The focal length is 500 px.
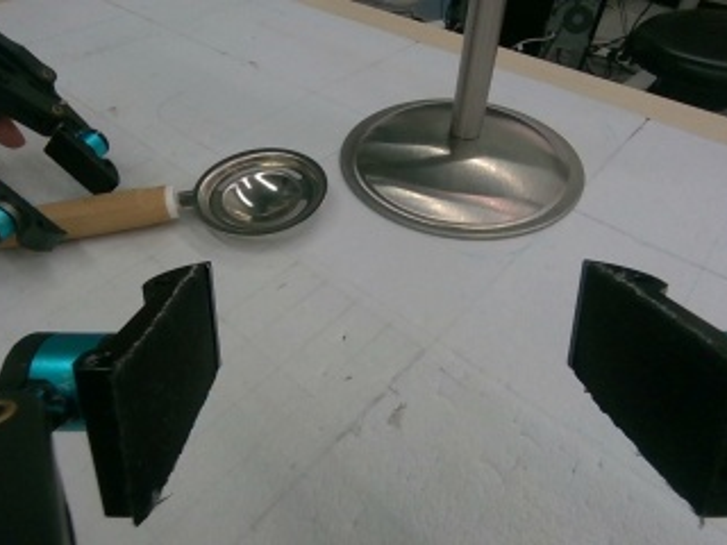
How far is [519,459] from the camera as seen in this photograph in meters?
0.178

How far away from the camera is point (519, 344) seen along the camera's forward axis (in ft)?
0.703

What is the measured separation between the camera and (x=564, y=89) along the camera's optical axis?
38.9 cm

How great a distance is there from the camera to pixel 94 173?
263 mm

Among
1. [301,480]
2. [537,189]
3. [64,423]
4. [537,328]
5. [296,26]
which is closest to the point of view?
[64,423]

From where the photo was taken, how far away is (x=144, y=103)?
1.172 ft

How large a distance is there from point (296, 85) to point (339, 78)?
1.38 inches

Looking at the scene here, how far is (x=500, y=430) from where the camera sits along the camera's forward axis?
18.7 centimetres

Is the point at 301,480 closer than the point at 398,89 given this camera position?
Yes

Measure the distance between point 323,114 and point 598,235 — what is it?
7.74 inches

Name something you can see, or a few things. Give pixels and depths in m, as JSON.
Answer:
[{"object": "scoop", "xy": [266, 191], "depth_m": 0.273}]

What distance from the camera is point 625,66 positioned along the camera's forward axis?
1.730m

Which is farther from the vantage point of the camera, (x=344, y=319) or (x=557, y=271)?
(x=557, y=271)

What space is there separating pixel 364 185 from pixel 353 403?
0.137m

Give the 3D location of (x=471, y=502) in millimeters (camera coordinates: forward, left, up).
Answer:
(168, -36, -78)

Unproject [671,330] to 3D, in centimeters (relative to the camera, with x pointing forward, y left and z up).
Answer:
(7.7, -4.7, -0.9)

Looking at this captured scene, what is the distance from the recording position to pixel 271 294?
0.232 metres

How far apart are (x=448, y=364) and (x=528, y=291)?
0.059 metres
